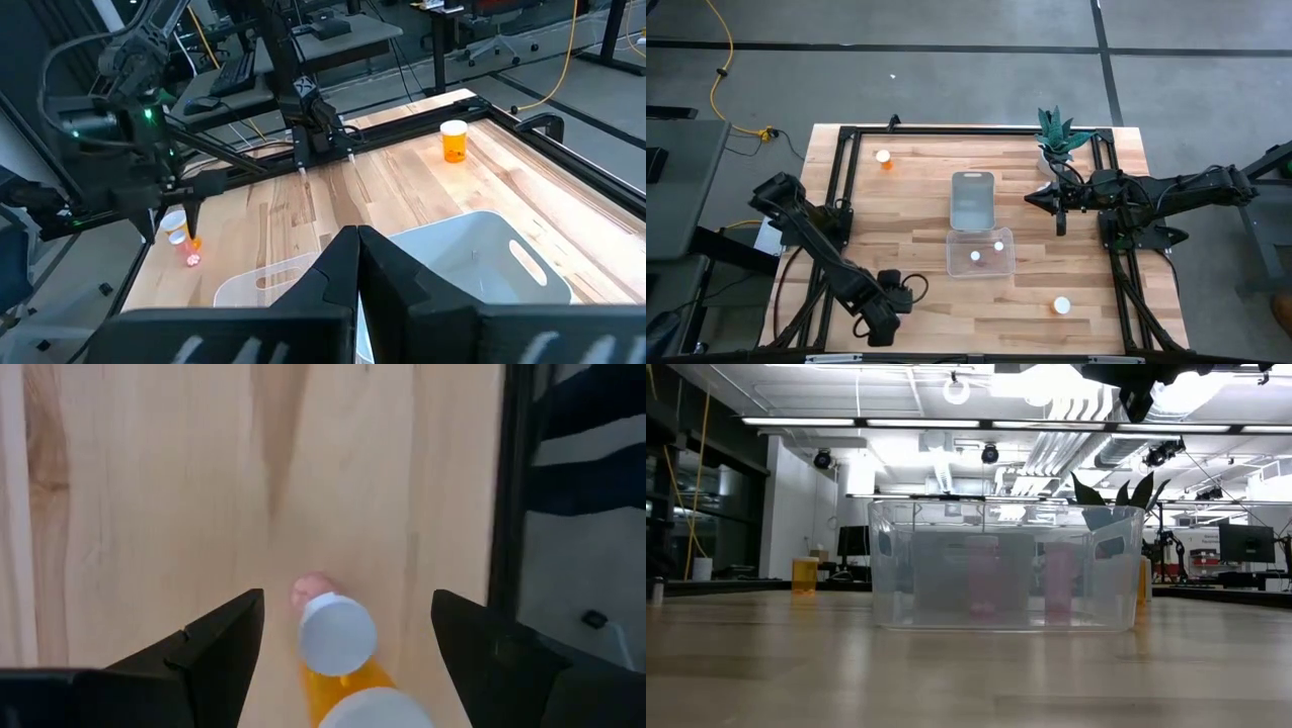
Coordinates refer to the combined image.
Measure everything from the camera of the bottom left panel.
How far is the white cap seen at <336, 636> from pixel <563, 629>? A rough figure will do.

Roughly 128 centimetres in a straight line.

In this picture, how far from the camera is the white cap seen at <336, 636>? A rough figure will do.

It's roughly 10 centimetres from the lens.

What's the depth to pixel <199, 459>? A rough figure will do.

Looks like 16 centimetres.

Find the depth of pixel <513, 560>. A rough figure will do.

It's roughly 20 centimetres from the lens.

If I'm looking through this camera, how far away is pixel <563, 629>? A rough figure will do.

Somewhere near 108 centimetres.

